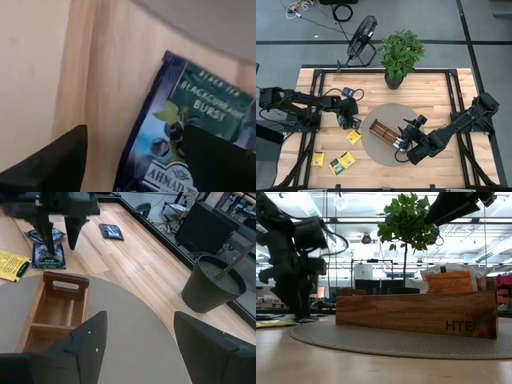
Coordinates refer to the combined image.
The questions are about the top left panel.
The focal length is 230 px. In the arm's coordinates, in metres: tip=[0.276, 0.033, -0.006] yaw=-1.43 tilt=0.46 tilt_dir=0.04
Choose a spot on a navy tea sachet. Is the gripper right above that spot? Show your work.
Navy tea sachet: pixel (197, 109)
Where the gripper would land: (136, 136)
Offset right in the image ≈ 0.031 m
Offset up in the image ≈ 0.013 m
Image right, in the arm's axes = (cos(yaw), sin(yaw)) = (cos(-1.43), sin(-1.43)) = (0.140, -0.990)
Image up, in the arm's axes = (-sin(yaw), cos(yaw)) = (0.990, 0.140)
Move = offset right * image right + offset up * image up = 0.031 * (0.140, -0.990) + 0.013 * (0.990, 0.140) = (0.017, -0.029) m
Goal = tip + move = (0.276, 0.033) + (0.017, -0.029) = (0.293, 0.004) m
Length of the move = sqrt(0.017^2 + (-0.029)^2) = 0.034 m
Lined up (within 0.02 m)? 0.034 >= 0.02, so no
